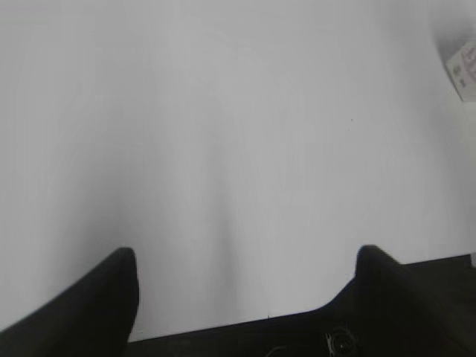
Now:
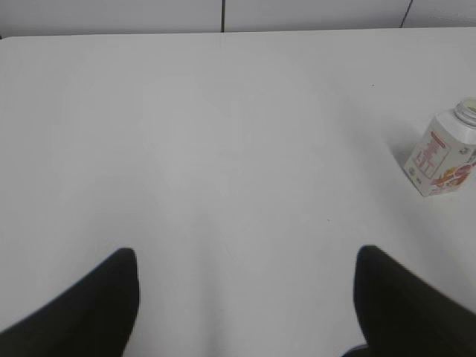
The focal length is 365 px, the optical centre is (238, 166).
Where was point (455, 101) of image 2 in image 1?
out of view
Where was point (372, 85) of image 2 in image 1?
out of view
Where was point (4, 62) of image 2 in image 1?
out of view
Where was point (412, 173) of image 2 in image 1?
[456, 73]
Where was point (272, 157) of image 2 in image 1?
[282, 51]
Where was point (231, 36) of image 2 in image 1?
out of view
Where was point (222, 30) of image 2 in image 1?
out of view
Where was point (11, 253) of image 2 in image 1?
out of view
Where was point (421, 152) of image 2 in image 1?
[474, 48]
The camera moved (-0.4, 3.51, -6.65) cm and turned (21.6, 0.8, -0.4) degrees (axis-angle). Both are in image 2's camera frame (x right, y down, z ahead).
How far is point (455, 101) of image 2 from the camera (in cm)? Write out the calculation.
In image 1: out of view, so can't triangulate
Depth ~ 48.8 cm
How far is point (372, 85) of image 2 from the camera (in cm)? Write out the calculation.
In image 1: out of view, so can't triangulate
Depth ~ 51.1 cm
